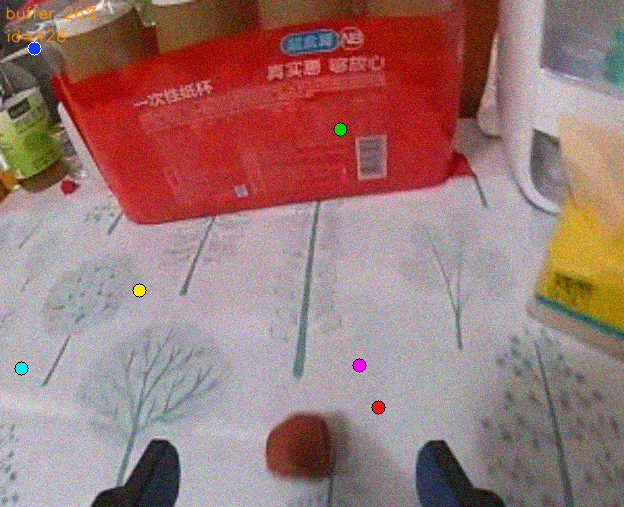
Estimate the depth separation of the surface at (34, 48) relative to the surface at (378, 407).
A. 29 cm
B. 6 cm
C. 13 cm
C. 13 cm
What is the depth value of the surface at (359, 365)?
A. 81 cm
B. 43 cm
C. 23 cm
C. 23 cm
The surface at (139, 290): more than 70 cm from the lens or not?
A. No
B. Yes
A. No
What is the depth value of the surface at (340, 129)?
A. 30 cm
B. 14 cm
A. 30 cm
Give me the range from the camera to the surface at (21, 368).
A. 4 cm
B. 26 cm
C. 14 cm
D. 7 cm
B. 26 cm
